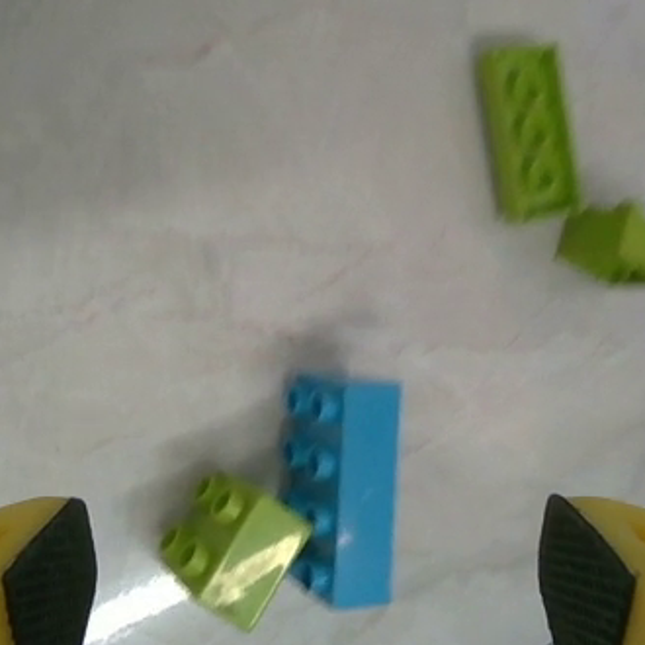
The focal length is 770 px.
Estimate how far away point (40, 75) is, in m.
0.213
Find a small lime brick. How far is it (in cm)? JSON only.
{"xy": [231, 548], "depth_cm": 19.8}
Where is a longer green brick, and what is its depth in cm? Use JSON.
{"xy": [526, 129], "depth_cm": 28.0}
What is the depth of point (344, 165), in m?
0.256
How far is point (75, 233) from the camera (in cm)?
21.5
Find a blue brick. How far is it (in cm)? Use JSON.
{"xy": [352, 491], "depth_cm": 21.6}
